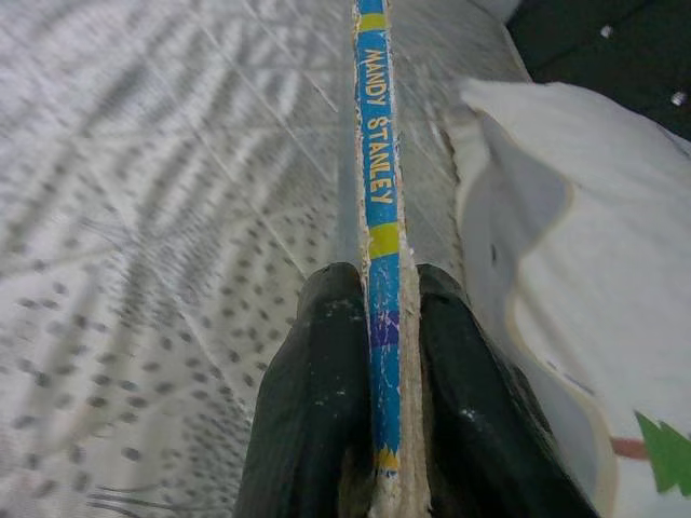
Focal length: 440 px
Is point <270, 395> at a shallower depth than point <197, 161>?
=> Yes
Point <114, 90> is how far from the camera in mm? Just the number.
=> 350
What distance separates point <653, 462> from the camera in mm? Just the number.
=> 226
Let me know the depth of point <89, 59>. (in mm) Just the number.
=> 357
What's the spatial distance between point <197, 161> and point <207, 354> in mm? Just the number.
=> 164
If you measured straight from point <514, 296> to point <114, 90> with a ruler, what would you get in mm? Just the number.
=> 357
